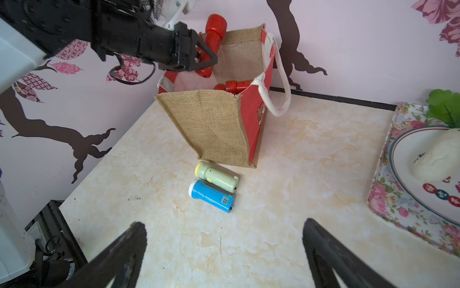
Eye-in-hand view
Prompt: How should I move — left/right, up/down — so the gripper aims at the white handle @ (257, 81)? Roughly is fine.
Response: Roughly 0.05 m right and 0.05 m up.

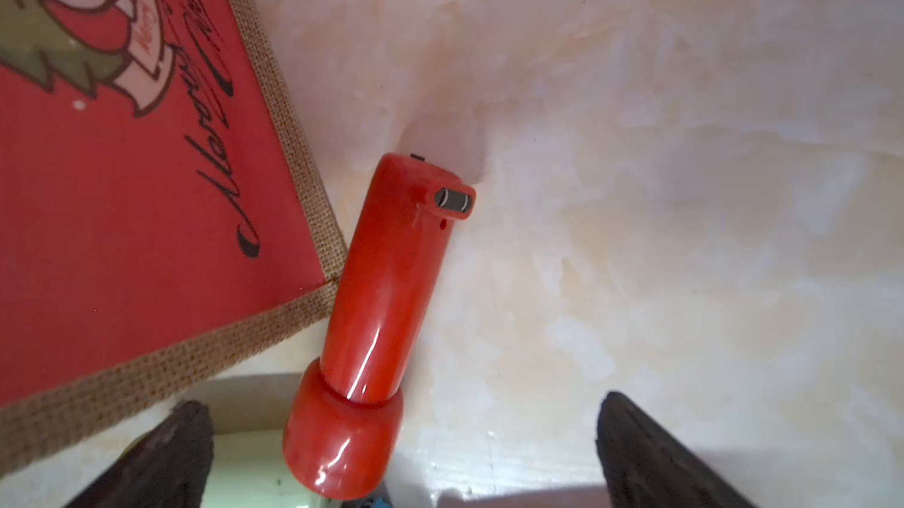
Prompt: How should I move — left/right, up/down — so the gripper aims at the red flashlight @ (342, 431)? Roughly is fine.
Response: Roughly 0.02 m left and 0.05 m down.

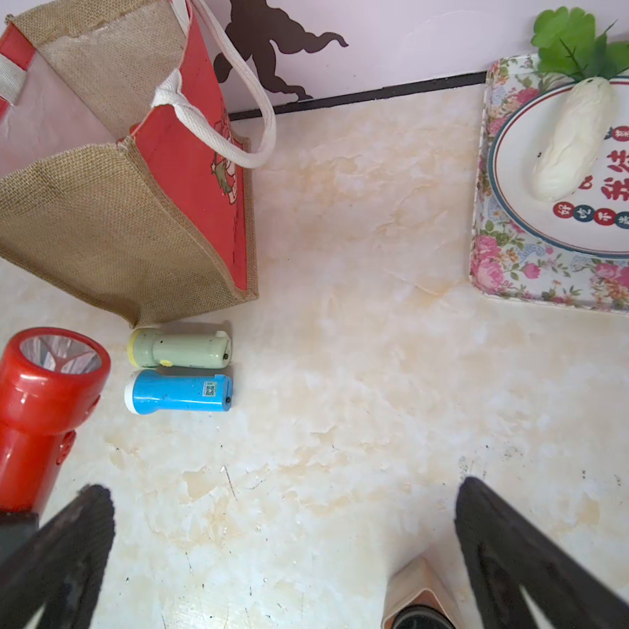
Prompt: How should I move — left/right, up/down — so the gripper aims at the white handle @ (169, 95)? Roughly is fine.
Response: Roughly 0.08 m left and 0.10 m up.

